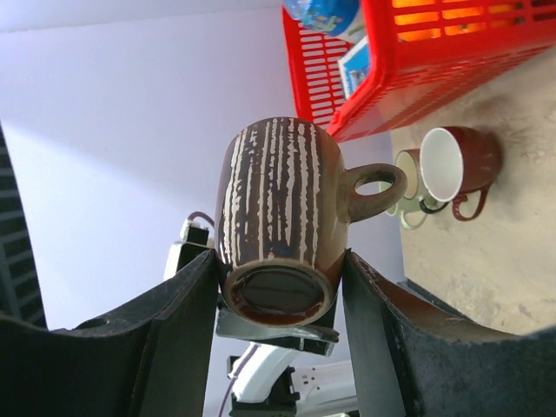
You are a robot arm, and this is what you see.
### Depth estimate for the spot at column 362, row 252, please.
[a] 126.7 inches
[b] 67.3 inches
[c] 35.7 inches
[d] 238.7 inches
c

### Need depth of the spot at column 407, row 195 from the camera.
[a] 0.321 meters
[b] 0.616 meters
b

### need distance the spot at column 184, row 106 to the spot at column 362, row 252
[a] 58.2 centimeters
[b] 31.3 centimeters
a

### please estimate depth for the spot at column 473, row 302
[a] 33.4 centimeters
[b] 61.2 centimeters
b

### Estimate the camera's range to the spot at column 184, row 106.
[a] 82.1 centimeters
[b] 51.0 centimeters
a

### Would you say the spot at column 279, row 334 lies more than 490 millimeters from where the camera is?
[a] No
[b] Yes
a

